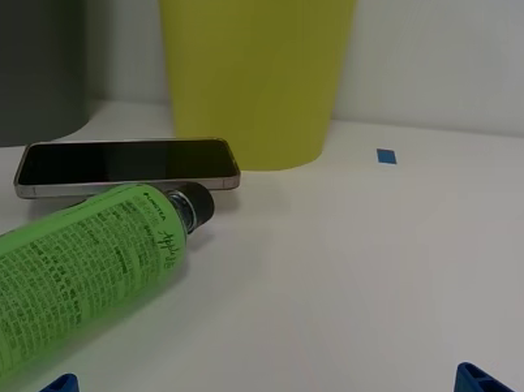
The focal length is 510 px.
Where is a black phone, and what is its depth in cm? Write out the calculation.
Position in the image: (127, 164)
Opposite edges: (15, 172), (237, 165)
Span in pixels = √((237 - 15)² + (172 - 165)²) = 222 px
Physical span ≈ 16.3 cm
Distance from the camera = focal length · physical span / span in pixels = 510 · 16.3 / 222 = 37.4 cm
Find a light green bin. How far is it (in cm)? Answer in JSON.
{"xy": [258, 14], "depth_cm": 40.7}
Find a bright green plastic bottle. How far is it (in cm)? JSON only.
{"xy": [63, 274], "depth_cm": 24.8}
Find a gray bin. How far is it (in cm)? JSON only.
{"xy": [17, 0], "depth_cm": 43.6}
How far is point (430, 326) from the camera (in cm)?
31.3
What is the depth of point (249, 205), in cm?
43.0
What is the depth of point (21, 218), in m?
0.386
